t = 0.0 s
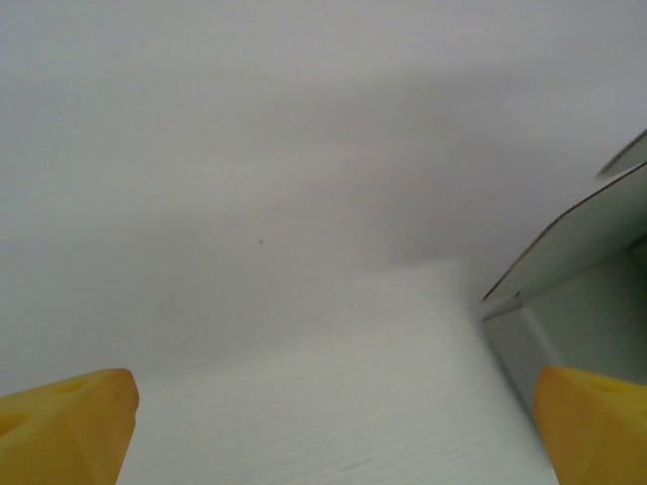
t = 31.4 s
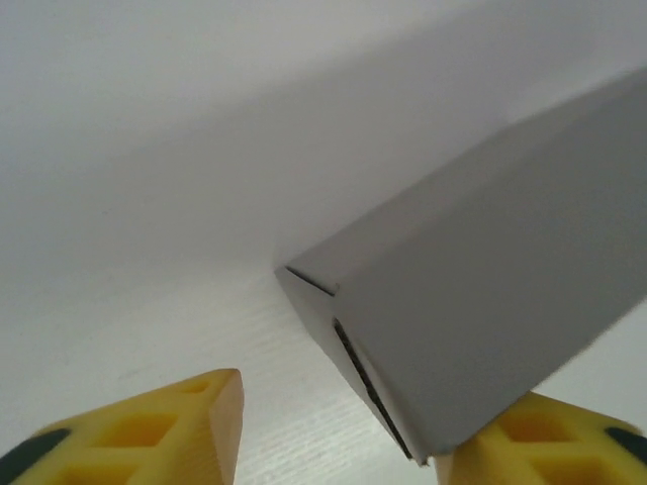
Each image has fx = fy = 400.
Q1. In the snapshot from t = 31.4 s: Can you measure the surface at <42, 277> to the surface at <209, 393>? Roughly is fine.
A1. 13 cm

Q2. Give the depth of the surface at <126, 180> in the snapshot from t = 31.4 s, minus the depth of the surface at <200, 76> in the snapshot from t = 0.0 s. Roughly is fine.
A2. -14 cm

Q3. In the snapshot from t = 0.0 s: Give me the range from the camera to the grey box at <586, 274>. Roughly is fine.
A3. 30 cm

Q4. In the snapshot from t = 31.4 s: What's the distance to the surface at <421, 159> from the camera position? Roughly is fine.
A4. 21 cm

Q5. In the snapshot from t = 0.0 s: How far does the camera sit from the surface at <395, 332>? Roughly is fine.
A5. 26 cm

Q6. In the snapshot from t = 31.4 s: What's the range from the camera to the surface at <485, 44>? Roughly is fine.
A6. 22 cm

